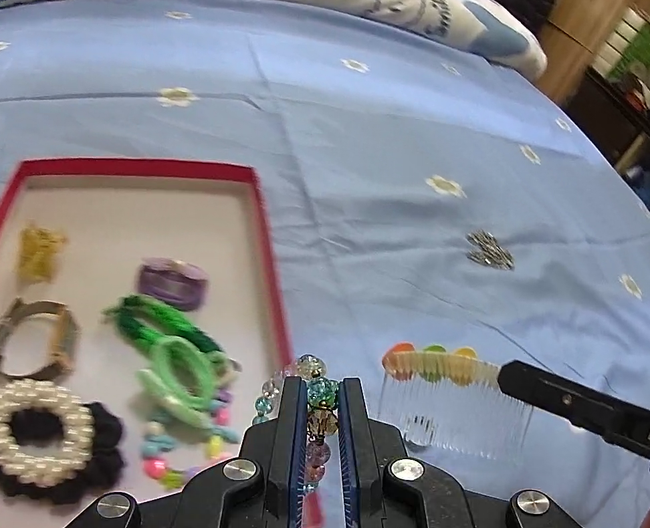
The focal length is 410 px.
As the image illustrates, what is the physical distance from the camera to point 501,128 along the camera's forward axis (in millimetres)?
697

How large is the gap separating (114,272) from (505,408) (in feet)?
0.875

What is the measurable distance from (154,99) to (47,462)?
0.394 m

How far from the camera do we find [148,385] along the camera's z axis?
0.200m

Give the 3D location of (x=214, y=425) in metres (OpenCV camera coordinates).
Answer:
(-0.062, 0.090, 0.212)

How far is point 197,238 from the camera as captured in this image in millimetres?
309

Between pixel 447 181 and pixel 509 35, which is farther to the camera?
pixel 509 35

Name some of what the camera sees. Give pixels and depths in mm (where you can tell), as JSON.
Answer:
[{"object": "silver chain", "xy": [489, 250]}, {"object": "comb", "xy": [432, 401], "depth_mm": 212}, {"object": "purple tie", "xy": [173, 281]}, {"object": "red tray", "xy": [265, 247], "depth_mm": 300}, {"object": "pearl-and-black scrunchie", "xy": [31, 434], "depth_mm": 156}, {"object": "yellow clip", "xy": [38, 250], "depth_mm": 233}]

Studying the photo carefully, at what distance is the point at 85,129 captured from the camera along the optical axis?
352mm

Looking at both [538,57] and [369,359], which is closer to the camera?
[369,359]

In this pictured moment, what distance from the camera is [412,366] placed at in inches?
8.33

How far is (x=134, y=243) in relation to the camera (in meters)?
0.286

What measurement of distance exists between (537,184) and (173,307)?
576 millimetres

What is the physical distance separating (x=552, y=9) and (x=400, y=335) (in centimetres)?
245.8

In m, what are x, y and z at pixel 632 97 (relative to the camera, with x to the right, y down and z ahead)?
(1.525, -0.851, 1.510)

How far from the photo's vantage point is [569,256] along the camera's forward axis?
1.564ft

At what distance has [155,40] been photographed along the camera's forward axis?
1.697 feet

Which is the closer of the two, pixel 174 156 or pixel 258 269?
pixel 258 269
